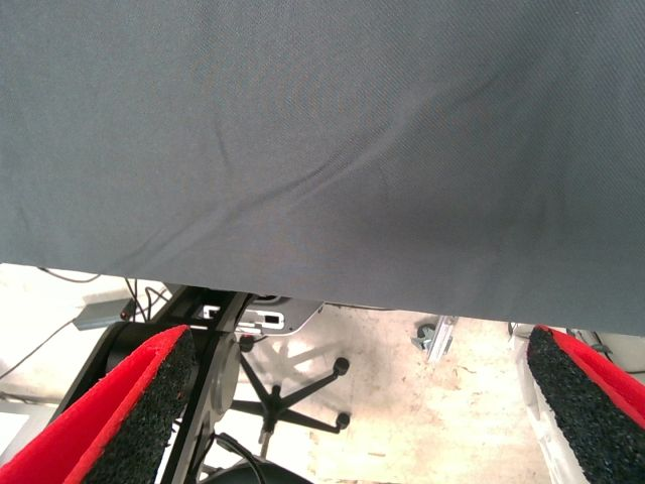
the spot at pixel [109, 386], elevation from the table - 0.134 meters
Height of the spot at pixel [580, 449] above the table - 0.132 meters
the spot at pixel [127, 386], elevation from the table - 0.134 meters
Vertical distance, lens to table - 0.178 meters
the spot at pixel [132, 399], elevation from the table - 0.137 meters
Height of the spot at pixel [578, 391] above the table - 0.125 meters
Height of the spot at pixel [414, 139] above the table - 0.000 meters
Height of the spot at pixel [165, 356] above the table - 0.124 meters
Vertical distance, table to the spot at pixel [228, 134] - 0.000 meters
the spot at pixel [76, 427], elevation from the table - 0.144 meters
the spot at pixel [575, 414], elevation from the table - 0.128 meters
